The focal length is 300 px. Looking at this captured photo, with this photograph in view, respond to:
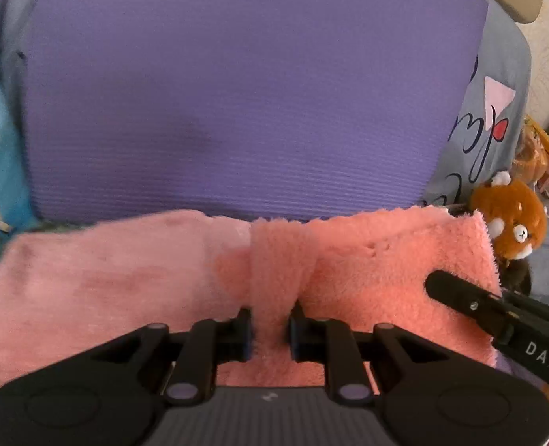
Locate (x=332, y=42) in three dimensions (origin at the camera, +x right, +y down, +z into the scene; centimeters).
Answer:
(4.9, -15.2, 20.9)

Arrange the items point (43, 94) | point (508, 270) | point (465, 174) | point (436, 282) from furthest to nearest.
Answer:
point (465, 174)
point (508, 270)
point (43, 94)
point (436, 282)

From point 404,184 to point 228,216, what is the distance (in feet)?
0.662

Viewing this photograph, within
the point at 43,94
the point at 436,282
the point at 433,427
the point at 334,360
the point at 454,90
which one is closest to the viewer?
the point at 433,427

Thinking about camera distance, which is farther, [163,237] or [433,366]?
[163,237]

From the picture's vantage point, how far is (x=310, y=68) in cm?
22.0

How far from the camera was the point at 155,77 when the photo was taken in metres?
0.197

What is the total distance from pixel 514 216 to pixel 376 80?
0.271 meters

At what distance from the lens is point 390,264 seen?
0.144 meters

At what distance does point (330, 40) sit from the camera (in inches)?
8.20

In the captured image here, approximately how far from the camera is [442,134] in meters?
0.288

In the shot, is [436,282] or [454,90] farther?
[454,90]

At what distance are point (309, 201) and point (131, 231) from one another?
17.7 cm

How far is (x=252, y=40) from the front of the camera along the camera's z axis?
0.197 m

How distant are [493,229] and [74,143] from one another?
1.658ft

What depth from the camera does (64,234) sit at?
24.0 cm

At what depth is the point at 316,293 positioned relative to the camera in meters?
0.136

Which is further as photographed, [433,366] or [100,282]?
[100,282]

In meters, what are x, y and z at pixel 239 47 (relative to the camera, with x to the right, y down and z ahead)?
(-0.027, -0.137, 0.199)

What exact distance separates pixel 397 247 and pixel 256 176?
0.155 m

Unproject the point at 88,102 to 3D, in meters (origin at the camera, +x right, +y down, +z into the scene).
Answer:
(-0.152, -0.101, 0.192)

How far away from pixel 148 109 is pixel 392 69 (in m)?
0.219

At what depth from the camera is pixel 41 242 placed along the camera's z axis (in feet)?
0.758
